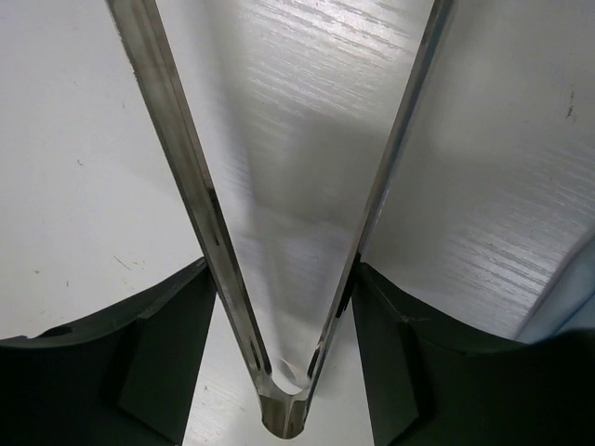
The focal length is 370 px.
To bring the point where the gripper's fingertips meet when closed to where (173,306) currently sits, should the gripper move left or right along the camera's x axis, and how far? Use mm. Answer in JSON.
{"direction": "left", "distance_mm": 28}

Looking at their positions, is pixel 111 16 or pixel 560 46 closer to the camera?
pixel 560 46

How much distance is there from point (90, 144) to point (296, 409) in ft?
0.554

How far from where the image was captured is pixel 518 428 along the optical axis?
4.3 centimetres

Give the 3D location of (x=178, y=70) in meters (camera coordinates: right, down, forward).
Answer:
(-0.044, -0.058, 0.134)

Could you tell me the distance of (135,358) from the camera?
0.254 feet

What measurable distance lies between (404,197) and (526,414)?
0.094 meters

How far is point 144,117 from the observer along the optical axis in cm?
14.9

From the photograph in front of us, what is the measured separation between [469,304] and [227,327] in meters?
0.120

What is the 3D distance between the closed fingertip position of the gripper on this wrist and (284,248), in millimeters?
11

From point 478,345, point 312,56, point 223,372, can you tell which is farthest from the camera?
point 223,372

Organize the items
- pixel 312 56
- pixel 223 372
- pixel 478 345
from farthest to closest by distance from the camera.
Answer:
pixel 223 372 > pixel 312 56 > pixel 478 345

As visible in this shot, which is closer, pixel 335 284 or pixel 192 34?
pixel 192 34

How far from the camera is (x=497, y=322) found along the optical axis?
142mm

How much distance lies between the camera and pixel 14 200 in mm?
201

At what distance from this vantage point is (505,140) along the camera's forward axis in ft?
0.364

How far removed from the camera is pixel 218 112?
13.7 centimetres

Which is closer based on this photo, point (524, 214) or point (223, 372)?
point (524, 214)

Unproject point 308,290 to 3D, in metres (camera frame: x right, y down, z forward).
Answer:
(0.005, 0.029, 0.165)

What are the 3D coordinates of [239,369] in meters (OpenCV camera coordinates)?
(-0.033, 0.082, 0.209)

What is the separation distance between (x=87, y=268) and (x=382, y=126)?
183 millimetres

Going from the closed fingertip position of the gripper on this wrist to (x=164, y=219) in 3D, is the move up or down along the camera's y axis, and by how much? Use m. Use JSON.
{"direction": "up", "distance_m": 0.020}

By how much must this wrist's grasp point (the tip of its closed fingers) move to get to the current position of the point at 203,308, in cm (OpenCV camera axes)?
(-2.8, 1.2, -1.9)

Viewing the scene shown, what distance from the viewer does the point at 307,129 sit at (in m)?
0.129

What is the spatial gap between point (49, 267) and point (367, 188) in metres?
0.202

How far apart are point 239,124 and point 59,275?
0.545 ft

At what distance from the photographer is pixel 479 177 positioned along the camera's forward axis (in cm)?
11.8
